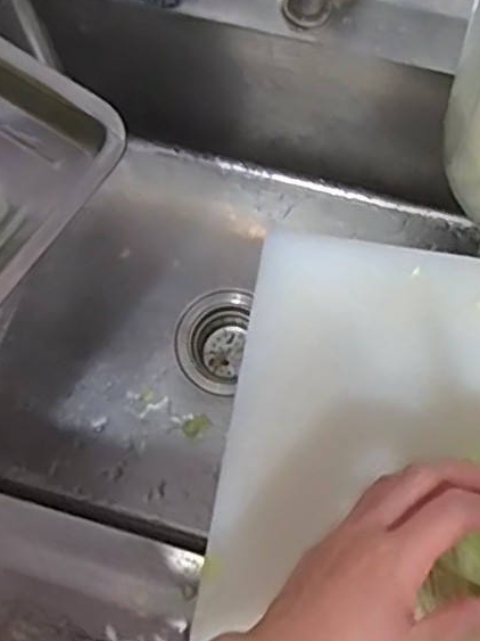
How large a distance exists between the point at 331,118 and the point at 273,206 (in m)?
0.14

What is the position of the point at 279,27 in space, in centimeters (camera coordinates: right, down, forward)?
(3.4, -25.1, 66.1)

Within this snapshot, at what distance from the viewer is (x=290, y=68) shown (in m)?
0.69

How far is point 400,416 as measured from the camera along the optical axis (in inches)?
20.69

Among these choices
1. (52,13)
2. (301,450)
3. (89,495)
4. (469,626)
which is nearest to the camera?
(469,626)

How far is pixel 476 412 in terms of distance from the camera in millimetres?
524

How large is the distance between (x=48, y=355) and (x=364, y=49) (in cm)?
44.1

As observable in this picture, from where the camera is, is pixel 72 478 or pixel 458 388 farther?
pixel 72 478

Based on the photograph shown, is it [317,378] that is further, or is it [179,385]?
[179,385]

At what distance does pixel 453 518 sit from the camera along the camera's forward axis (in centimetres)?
36.6

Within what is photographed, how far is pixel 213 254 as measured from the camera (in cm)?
86.2

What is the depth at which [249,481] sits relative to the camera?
0.52 m

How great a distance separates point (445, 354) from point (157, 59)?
43.4 centimetres

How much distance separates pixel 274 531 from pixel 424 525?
0.17 metres

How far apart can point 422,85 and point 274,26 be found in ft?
0.45

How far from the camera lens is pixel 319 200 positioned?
85.8 cm

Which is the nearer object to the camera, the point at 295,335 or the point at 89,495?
the point at 295,335

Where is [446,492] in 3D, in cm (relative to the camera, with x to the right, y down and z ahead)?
(9.7, 8.0, 37.6)

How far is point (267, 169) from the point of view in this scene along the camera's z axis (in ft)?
2.90

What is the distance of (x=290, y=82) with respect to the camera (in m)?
0.71

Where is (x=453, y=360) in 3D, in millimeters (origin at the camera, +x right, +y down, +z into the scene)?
(144, 27, 534)

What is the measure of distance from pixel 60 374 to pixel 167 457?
0.464 ft

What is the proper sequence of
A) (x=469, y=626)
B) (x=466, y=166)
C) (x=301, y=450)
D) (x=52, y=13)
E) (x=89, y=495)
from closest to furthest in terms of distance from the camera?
(x=469, y=626) → (x=301, y=450) → (x=466, y=166) → (x=52, y=13) → (x=89, y=495)
